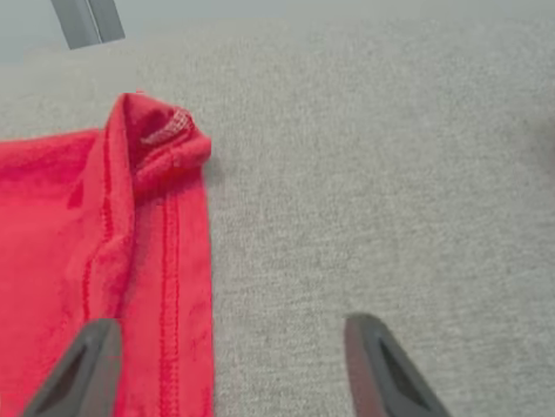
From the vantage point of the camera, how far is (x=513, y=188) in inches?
8.82

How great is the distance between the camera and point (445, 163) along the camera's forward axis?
9.41 inches

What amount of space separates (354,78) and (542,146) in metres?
0.097

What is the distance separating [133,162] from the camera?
23.5 centimetres

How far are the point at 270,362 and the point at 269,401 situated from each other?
0.043 feet

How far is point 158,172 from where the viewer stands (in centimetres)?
23.0

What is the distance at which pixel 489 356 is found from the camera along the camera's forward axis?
6.75 inches

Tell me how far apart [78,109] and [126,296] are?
0.158 meters

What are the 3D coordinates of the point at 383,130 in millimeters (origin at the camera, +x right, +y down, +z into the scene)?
(45, -32, 261)

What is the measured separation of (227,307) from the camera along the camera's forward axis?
0.635ft

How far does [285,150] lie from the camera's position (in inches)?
10.13

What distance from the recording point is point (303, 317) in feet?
0.614

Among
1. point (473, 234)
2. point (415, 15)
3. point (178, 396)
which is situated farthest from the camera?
point (415, 15)

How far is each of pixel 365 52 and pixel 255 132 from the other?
0.291 ft

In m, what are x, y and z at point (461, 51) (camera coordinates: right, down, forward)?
(0.091, -0.077, 0.313)

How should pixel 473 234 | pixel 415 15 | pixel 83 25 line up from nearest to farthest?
pixel 473 234, pixel 415 15, pixel 83 25

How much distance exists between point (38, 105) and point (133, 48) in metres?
0.084

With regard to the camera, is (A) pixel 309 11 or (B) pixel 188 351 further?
(A) pixel 309 11

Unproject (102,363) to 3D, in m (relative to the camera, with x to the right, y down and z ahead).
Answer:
(-0.028, 0.025, 0.091)

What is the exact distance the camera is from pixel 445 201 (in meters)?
0.222

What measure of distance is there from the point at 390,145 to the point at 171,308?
118 millimetres

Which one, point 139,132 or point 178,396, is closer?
point 178,396
